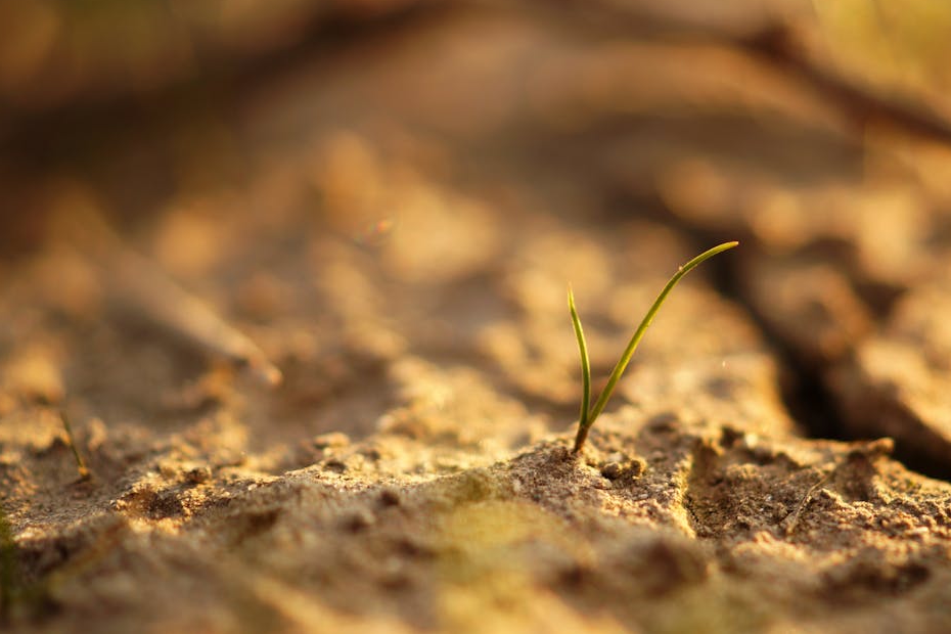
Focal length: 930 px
Quick one: depth of the spot at pixel (763, 470)? Answer: about 11.4 centimeters
how far between the spot at pixel (614, 541) and the spot at pixel (40, 467) Answer: about 7.4 centimeters
depth from camera for the grass sprout at pixel (628, 351) Answer: about 10.7 centimeters
Can you tell me whether the spot at pixel (515, 376) or the spot at pixel (40, 467) is closer to the camera? Answer: the spot at pixel (40, 467)
Estimate the camera's range to the spot at pixel (614, 541). Answer: about 9.7 centimeters
How distant is the grass sprout at pixel (628, 351) from the spot at pixel (515, 376)? Answer: about 3.9 centimeters
